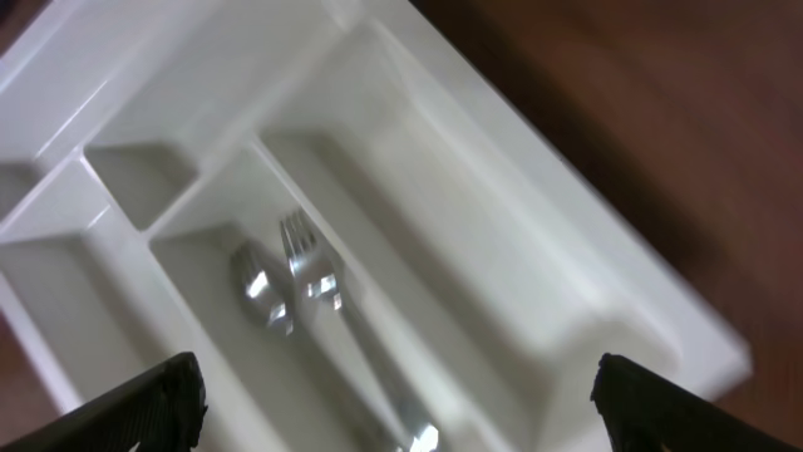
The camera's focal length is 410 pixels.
In the left-right direction, how far is the fork from the fingers in inches?
Answer:
left by 2.3
Tell me how much farther the gripper must advance to line up with the fork. Report lengths in inches. Number only.
Answer:
6.9
